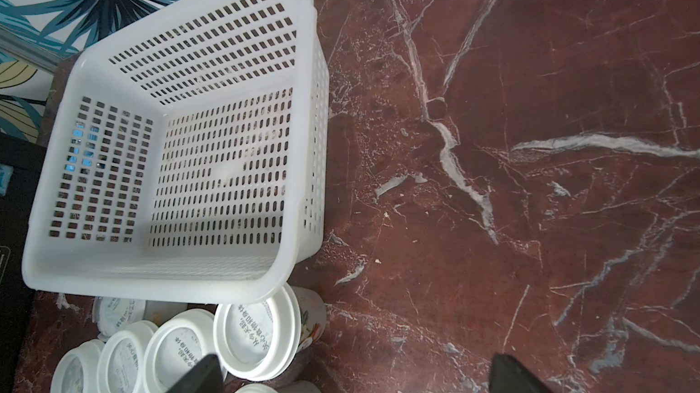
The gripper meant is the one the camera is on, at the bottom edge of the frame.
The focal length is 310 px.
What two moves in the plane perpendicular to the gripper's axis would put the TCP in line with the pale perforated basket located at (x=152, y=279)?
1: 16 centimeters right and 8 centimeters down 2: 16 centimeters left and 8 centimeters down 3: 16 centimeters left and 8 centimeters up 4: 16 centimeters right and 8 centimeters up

2

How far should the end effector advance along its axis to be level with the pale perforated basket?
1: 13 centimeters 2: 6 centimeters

1

